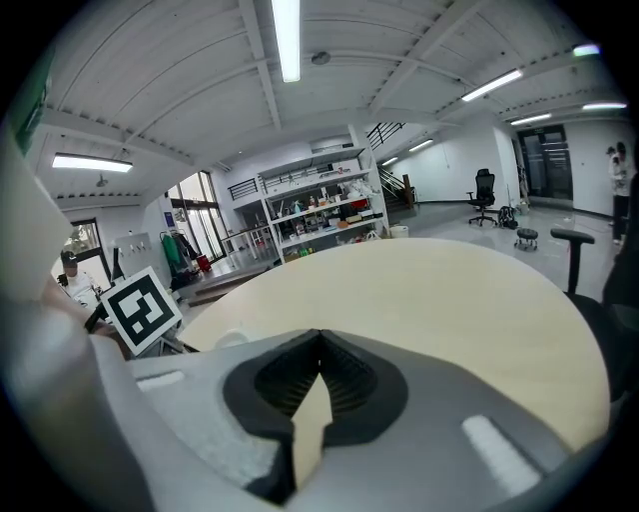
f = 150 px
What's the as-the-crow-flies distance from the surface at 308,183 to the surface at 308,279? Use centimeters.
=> about 208.7 cm
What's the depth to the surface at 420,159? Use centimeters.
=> about 438.2 cm
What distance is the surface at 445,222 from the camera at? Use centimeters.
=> about 294.0 cm
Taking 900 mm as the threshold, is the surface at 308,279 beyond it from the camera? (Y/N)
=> N
